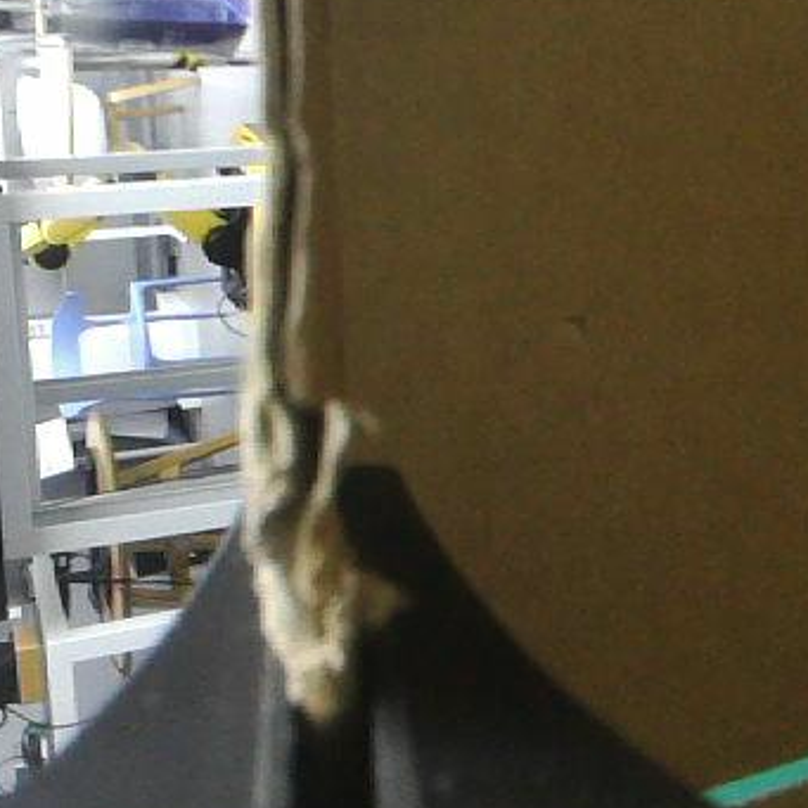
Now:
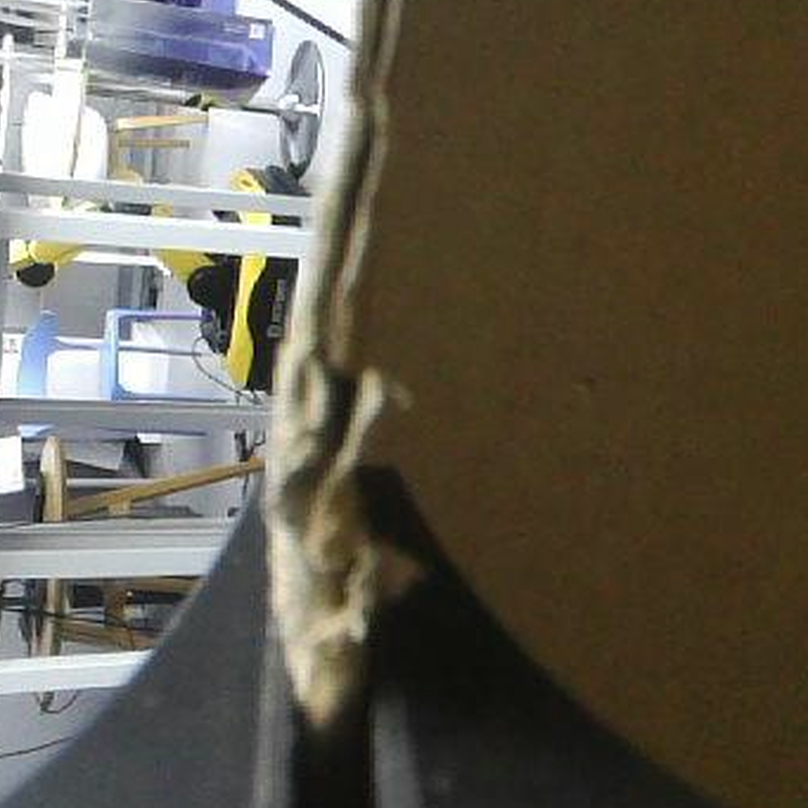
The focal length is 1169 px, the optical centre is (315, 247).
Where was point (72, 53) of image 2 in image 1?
[51, 29]
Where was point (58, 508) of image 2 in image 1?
[109, 479]
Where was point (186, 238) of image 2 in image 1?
[195, 197]
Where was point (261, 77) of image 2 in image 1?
[242, 25]
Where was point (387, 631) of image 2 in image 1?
on the gripper
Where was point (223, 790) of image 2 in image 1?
on the gripper
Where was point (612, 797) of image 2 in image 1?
on the gripper
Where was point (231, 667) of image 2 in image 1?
on the gripper
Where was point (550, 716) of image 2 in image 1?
on the gripper
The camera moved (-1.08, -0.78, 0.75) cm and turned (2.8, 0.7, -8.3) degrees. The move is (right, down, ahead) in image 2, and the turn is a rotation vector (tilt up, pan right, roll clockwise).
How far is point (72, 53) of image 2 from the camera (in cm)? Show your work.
In image 1: (51, 29)
Lens distortion: small
Without the rotation = (51, 29) rotated by (-2.8, -0.7, 8.3) degrees = (68, 50)
Shift in x = 68 - 72 = -4 px, too small to triangulate
Estimated depth ≈ 247.2 cm
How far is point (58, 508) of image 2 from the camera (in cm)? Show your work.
In image 1: (109, 479)
Lens distortion: small
Without the rotation = (109, 479) rotated by (-2.8, -0.7, 8.3) degrees = (56, 506)
Shift in x = 56 - 58 = -2 px, too small to triangulate
Estimated depth ≈ 338.8 cm
